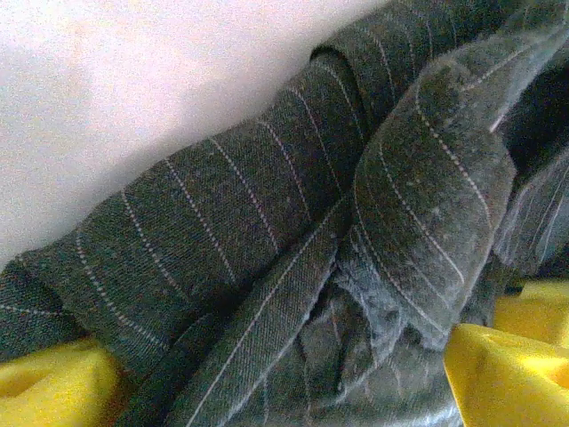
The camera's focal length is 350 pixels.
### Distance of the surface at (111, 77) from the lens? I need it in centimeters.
The depth is 7.8 centimeters.

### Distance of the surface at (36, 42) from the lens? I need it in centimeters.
The depth is 6.9 centimeters.

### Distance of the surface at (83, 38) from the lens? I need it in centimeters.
The depth is 7.3 centimeters.

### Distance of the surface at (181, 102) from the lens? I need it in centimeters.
The depth is 8.8 centimeters.

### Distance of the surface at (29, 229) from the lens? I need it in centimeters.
The depth is 7.5 centimeters.

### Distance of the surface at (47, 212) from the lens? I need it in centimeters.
The depth is 7.7 centimeters.

